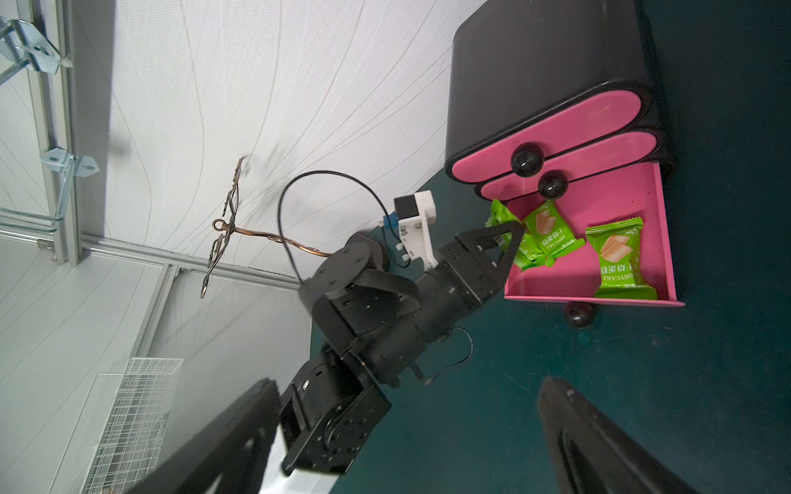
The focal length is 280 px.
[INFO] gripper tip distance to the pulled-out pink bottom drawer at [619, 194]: 0.37 m
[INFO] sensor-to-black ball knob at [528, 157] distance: 0.27 m
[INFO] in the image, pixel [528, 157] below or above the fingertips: above
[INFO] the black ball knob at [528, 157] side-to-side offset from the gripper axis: 0.12 m right
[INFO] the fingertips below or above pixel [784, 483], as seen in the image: above
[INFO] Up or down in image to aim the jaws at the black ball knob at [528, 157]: up
